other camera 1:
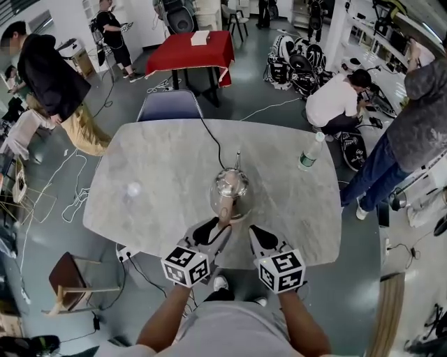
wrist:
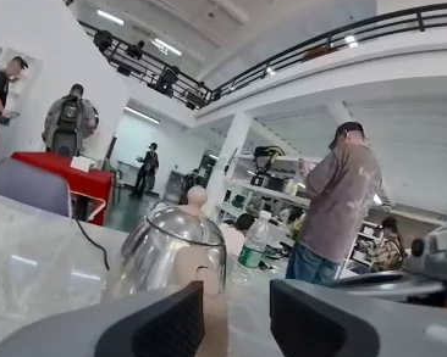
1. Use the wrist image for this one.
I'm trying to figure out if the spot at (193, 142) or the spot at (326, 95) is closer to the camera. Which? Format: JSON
{"answer": "spot at (326, 95)"}
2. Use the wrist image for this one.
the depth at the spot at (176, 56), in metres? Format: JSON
{"answer_m": 6.67}
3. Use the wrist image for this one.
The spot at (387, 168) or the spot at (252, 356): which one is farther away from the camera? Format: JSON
{"answer": "spot at (387, 168)"}
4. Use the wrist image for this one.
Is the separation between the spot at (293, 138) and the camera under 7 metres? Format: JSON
{"answer": true}
